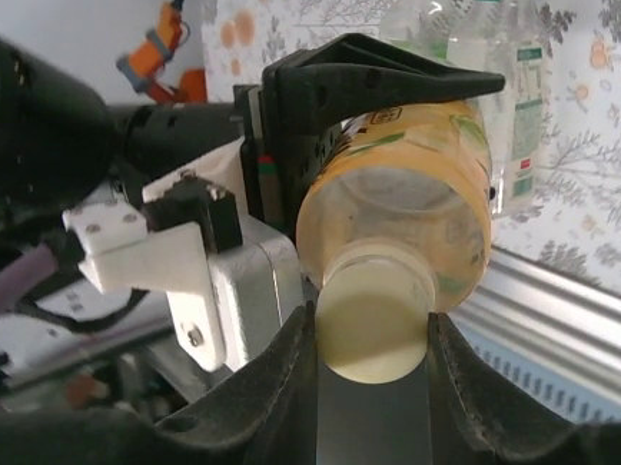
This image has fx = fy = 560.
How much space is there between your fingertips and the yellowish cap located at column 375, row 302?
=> 0.4 inches
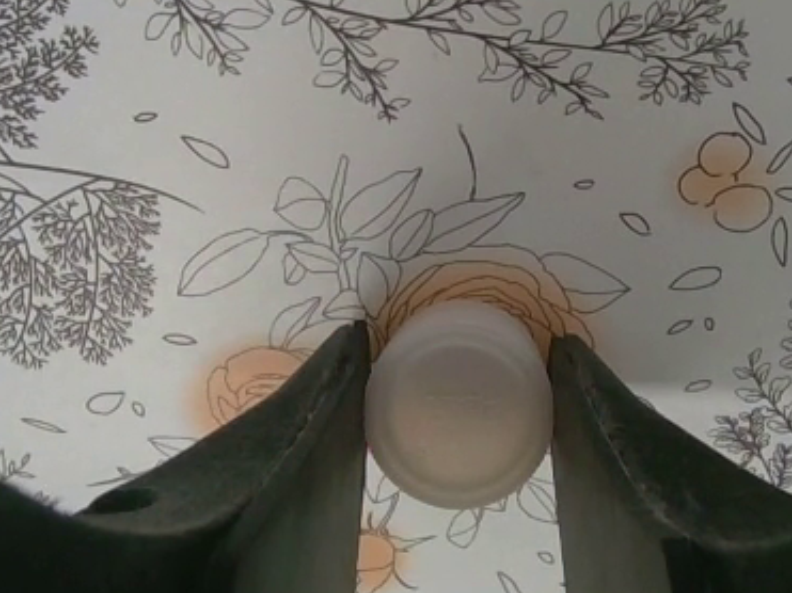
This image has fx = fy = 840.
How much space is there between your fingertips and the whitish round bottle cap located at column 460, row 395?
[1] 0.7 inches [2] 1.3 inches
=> [1]
